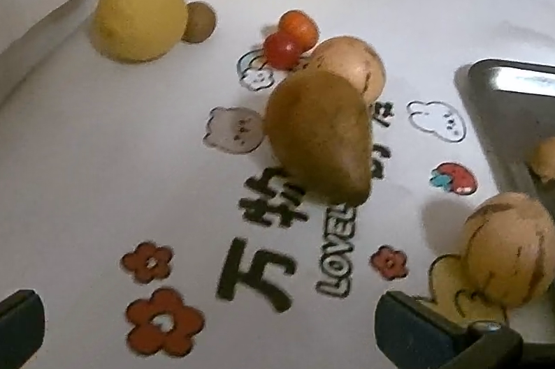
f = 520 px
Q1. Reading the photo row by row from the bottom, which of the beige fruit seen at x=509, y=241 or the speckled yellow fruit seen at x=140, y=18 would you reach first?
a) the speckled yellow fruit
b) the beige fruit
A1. b

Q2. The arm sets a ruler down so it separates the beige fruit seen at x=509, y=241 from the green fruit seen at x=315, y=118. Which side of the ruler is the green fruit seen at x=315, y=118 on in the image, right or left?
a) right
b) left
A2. b

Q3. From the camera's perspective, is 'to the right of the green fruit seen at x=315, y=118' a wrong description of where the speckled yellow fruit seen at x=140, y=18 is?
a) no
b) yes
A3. b

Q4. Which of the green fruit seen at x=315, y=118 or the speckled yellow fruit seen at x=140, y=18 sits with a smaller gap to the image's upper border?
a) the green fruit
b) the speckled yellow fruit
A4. b

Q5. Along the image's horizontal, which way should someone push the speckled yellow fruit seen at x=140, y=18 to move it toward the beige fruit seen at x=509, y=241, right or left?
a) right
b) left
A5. a

